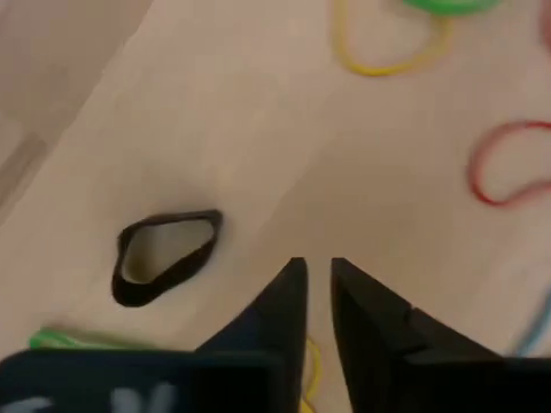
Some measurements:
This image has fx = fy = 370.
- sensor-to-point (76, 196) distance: 16.3 cm
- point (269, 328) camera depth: 6.4 cm
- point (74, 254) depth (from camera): 16.6 cm
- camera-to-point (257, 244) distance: 16.6 cm
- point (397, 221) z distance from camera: 16.5 cm
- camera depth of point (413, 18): 15.4 cm
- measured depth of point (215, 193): 16.3 cm
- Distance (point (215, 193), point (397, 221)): 8.1 cm
